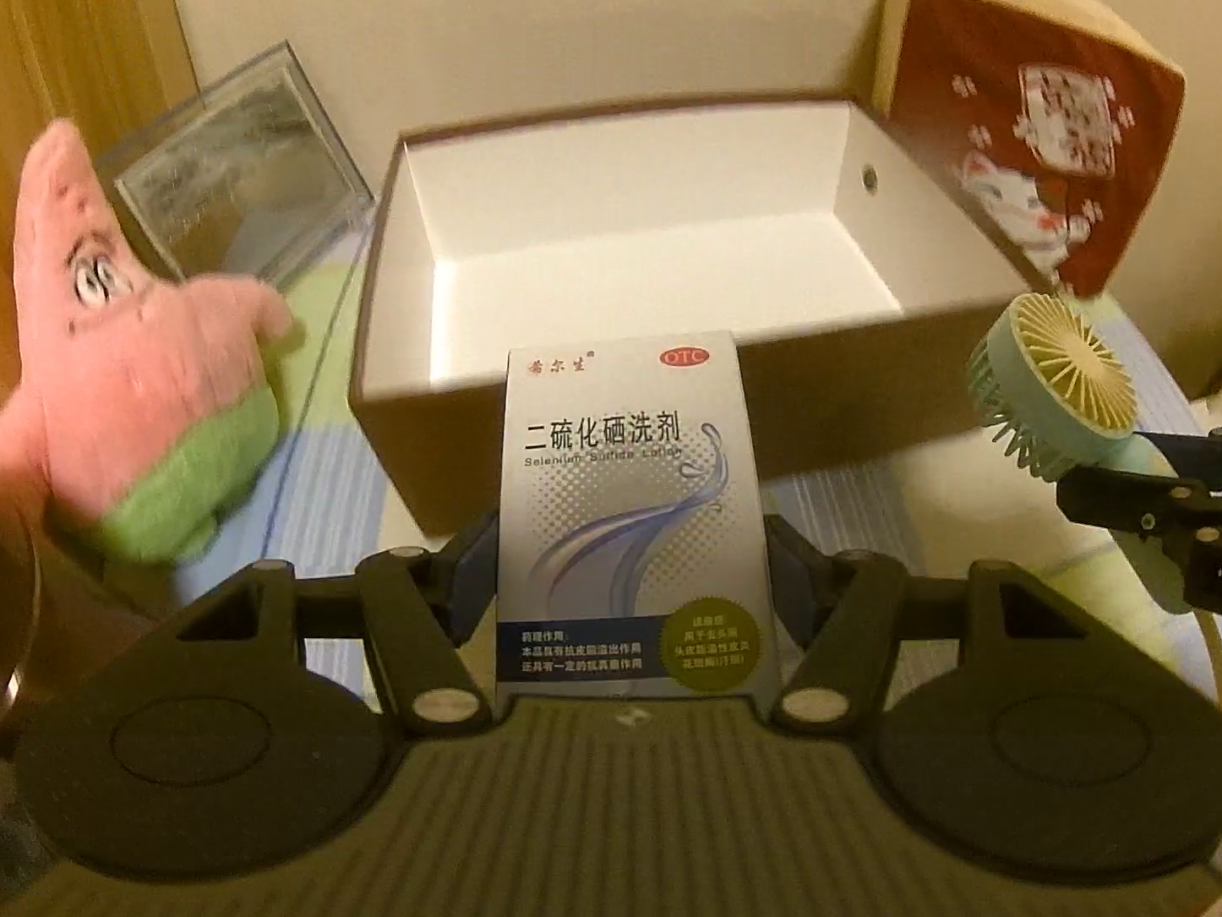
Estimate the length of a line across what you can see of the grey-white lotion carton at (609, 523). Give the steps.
Real span ≈ 6.1 cm
Edges: (499, 523), (764, 523)
Span in pixels = 764 − 499 = 265 px
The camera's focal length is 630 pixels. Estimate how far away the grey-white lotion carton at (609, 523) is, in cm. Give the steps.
Depth = focal length × real span / span in pixels = 630 × 6.1 / 265 = 14.5 cm
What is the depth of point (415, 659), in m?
0.069
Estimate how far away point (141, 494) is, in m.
0.239
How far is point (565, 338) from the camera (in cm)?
42.2
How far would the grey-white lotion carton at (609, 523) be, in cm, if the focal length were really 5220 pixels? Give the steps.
Depth = focal length × real span / span in pixels = 5220 × 6.1 / 265 = 120.2 cm
